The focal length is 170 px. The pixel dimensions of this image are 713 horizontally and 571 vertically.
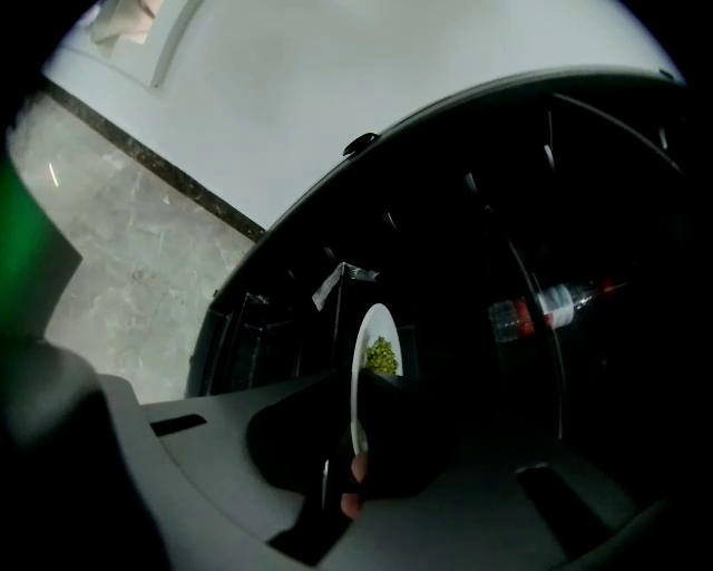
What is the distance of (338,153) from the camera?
32.5 centimetres

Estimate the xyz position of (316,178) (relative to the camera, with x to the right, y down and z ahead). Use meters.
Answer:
(-0.104, -0.274, 0.379)

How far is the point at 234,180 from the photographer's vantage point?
36.1 cm

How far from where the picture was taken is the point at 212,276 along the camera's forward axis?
0.42 metres

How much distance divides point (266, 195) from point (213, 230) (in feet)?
0.76

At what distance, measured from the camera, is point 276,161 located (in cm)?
33.4

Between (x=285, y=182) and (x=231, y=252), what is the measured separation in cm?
30.4

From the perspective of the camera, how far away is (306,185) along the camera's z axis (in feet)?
1.29

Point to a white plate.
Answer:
[375, 336]

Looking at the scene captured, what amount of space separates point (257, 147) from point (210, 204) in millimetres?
276

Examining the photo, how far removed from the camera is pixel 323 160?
0.34 m

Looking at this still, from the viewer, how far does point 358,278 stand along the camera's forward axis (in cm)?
19.0

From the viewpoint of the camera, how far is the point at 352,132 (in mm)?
284

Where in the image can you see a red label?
(546, 307)

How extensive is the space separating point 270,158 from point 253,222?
0.23 meters

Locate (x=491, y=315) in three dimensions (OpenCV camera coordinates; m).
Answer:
(0.209, 0.044, 0.221)
